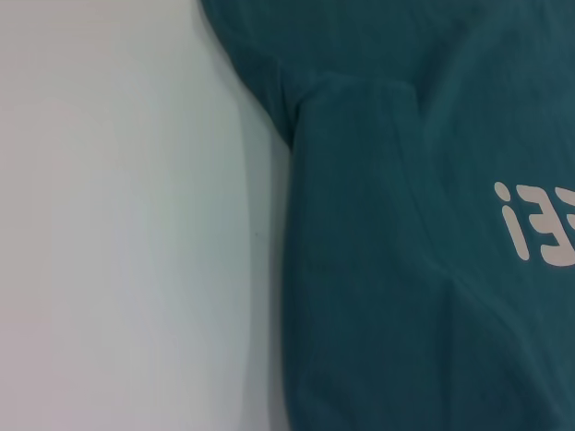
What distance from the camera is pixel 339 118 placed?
26.9 centimetres

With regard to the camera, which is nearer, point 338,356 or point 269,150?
point 338,356

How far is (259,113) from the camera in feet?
0.895

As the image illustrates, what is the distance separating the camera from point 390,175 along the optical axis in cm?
27.3

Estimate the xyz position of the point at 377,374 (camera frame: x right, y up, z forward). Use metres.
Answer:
(0.035, -0.061, 0.217)

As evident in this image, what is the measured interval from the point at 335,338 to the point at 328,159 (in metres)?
0.082

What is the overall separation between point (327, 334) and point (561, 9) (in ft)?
1.483

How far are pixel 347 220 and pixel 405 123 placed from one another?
8.1cm

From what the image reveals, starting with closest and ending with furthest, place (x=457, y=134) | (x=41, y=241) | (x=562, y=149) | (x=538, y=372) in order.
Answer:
(x=41, y=241) < (x=538, y=372) < (x=457, y=134) < (x=562, y=149)

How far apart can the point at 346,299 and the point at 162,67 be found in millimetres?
132

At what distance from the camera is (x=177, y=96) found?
0.252 metres

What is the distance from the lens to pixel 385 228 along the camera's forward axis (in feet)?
0.835

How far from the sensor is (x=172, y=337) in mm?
197

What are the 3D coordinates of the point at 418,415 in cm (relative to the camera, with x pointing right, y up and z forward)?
(5.0, -7.7, 21.8)

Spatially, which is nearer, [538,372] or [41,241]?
[41,241]

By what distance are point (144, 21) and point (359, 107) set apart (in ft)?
0.361

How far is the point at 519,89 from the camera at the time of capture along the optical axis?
1.336 feet

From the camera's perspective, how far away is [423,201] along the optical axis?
0.281 metres

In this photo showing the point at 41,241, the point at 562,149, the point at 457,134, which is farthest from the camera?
the point at 562,149

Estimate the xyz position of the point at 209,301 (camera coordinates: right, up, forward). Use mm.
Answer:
(-29, -32, 211)

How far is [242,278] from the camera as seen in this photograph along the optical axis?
0.731 feet

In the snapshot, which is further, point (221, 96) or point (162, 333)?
point (221, 96)
